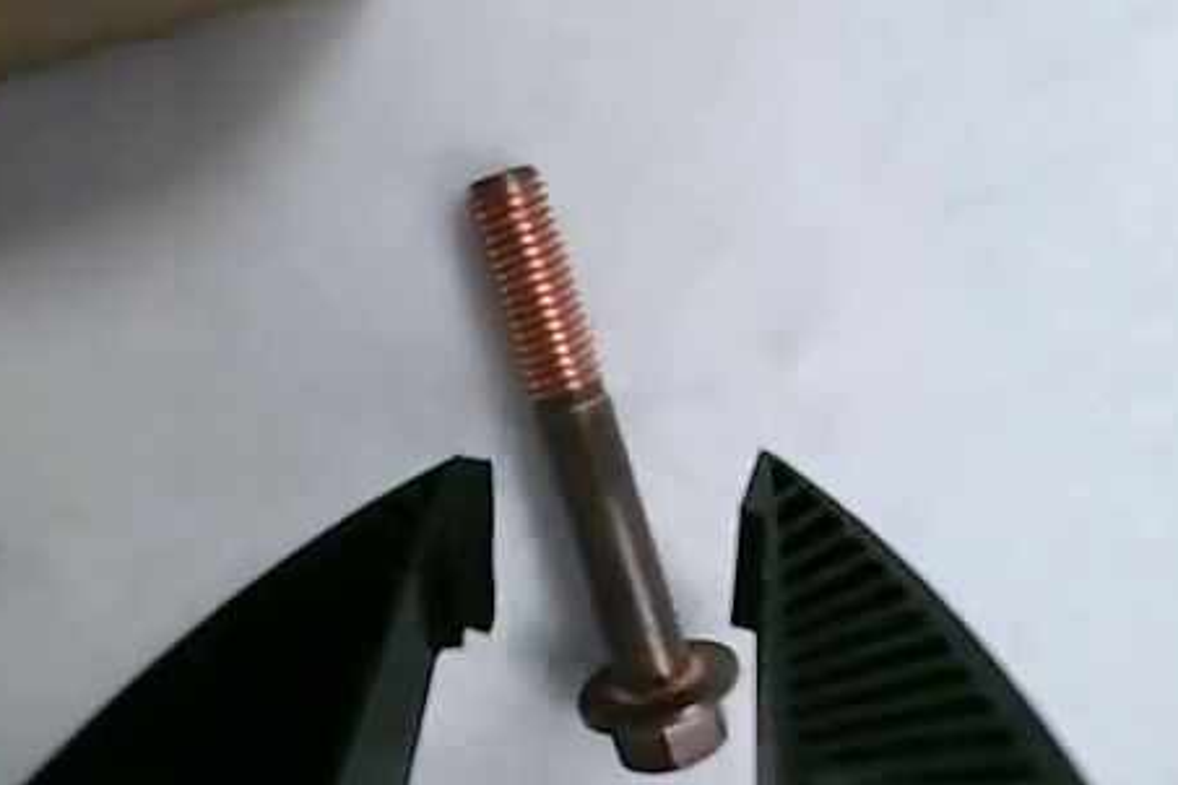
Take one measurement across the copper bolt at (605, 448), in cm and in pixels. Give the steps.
Real size ≈ 7.4 cm
Endpoints: (548, 193), (678, 771)
Size in pixels = √((678 - 548)² + (771 - 193)²) = 592 px
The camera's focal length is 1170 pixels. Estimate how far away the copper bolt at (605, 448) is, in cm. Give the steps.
Depth = focal length · real size / size in pixels = 1170 · 7.4 / 592 = 14.6 cm
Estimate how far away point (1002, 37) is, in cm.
15.0
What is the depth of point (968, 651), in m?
0.102
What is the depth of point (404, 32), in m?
0.145
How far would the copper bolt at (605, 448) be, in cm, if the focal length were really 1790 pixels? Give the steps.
Depth = focal length · real size / size in pixels = 1790 · 7.4 / 592 = 22.4 cm
